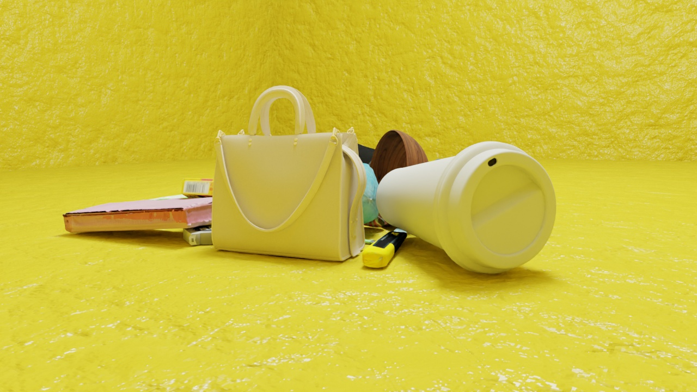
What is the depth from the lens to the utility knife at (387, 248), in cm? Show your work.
Edges: (362, 263), (407, 234)
Physical span across the line of sight ≈ 6.5 cm
Span in pixels = √((407 - 362)² + (263 - 234)²) = 54 px
Focal length ≈ 500 px
Depth = focal length · physical span / span in pixels = 500 · 6.5 / 54 = 60.2 cm
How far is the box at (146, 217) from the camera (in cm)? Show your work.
Edges: (63, 218), (212, 212)
Physical span across the line of sight ≈ 21.2 cm
Span in pixels = √((212 - 63)² + (218 - 212)²) = 149 px
Depth = focal length · physical span / span in pixels = 500 · 21.2 / 149 = 71.1 cm
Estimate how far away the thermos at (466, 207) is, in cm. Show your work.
Edges: (377, 207), (555, 207)
Physical span across the line of sight ≈ 20.4 cm
Span in pixels = 555 - 377 = 178 px
Depth = focal length · physical span / span in pixels = 500 · 20.4 / 178 = 57.3 cm
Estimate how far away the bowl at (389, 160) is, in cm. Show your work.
Edges: (420, 145), (370, 225)
Physical span across the line of sight ≈ 14.6 cm
Span in pixels = √((420 - 370)² + (225 - 145)²) = 94 px
Depth = focal length · physical span / span in pixels = 500 · 14.6 / 94 = 77.7 cm
